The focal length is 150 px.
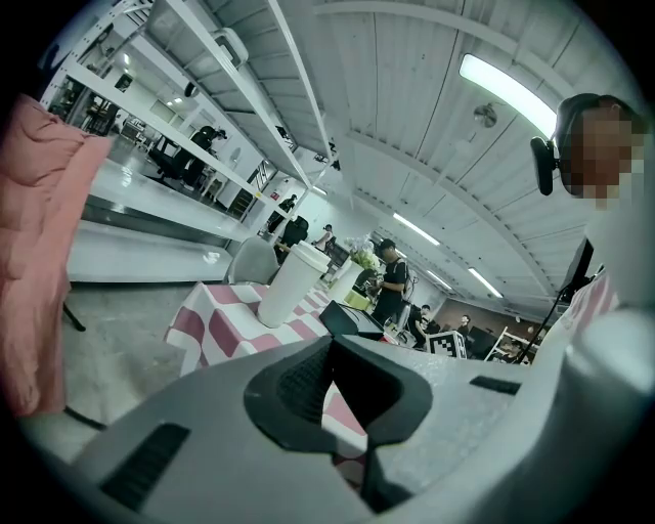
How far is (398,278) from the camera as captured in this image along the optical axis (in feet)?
6.220

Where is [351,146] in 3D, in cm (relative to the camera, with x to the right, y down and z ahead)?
(45.0, -228.2, 268.4)

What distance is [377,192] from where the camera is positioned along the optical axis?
384.2 cm

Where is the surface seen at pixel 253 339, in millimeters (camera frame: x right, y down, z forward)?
(-140, 146, 253)

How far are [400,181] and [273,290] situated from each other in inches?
133.27

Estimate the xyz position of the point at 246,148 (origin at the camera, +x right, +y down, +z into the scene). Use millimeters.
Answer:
(-2299, -3102, 3447)

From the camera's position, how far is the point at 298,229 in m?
2.535

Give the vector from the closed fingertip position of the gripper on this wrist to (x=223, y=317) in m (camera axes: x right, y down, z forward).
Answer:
(-0.205, 0.054, 0.138)

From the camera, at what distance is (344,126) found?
6.967ft

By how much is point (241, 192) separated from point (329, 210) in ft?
9.029

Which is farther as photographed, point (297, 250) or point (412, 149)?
point (412, 149)

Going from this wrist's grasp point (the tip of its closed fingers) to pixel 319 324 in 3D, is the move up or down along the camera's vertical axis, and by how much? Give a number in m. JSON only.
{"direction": "down", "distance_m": 0.156}

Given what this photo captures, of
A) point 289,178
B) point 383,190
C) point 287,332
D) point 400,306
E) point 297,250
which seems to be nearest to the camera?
point 297,250

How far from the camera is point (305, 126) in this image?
128.8 cm

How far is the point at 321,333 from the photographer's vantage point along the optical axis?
1.444 ft

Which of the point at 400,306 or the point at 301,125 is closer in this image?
the point at 301,125

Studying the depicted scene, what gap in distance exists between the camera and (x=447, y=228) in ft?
9.748

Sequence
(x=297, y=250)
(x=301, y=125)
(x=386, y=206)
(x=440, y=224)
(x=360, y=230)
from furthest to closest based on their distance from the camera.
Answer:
(x=360, y=230)
(x=386, y=206)
(x=440, y=224)
(x=301, y=125)
(x=297, y=250)

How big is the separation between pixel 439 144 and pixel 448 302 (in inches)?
179.92

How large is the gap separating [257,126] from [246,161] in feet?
11.501

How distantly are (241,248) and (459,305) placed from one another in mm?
5743

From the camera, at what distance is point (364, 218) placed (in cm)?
488.1

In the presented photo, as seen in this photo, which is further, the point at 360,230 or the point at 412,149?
the point at 360,230

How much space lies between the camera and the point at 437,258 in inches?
164.17

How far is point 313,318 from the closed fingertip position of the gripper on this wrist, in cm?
40.9

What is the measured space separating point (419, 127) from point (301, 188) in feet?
14.423

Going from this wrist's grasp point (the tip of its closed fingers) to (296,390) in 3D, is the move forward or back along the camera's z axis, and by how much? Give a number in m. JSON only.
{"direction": "back", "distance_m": 0.045}
